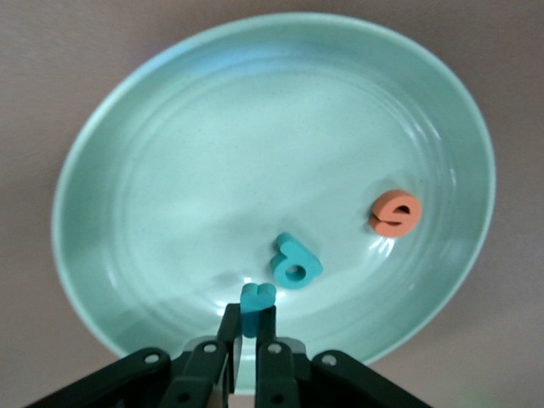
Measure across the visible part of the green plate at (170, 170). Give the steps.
Physical span ≈ 18.2 cm
Edge pixels: (59, 179), (494, 194)
Apparent span = √((494 − 59)² + (194 − 179)²) = 435 px
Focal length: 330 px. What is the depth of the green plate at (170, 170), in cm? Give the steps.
Depth = focal length × physical span / apparent span = 330 × 18.2 / 435 = 13.8 cm
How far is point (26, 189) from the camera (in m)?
0.143
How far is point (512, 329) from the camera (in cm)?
25.4
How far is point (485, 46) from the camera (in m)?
0.145
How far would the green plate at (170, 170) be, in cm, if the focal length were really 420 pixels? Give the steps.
Depth = focal length × physical span / apparent span = 420 × 18.2 / 435 = 17.6 cm
